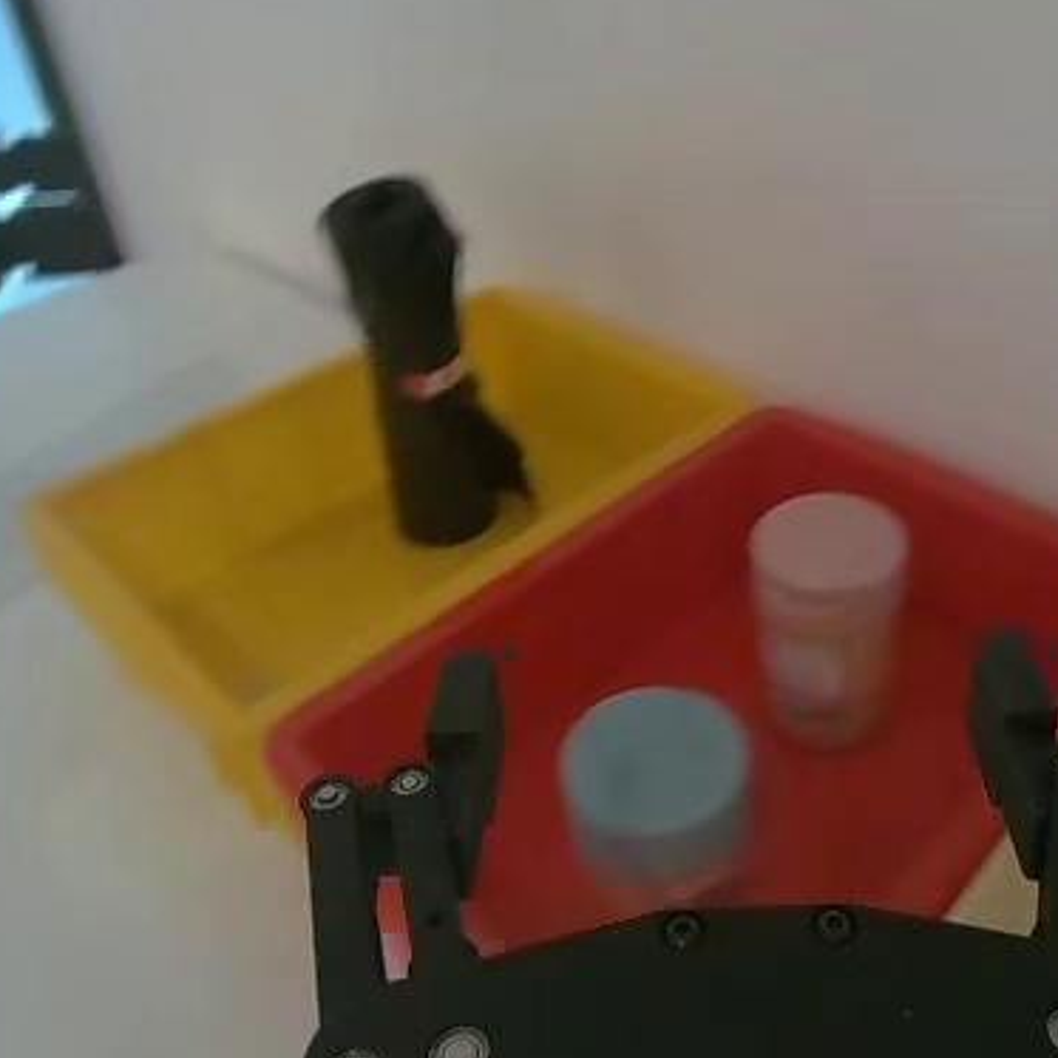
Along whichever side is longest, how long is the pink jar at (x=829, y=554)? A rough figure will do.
I'd guess 9cm.
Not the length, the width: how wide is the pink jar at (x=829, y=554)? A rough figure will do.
Something like 4cm.
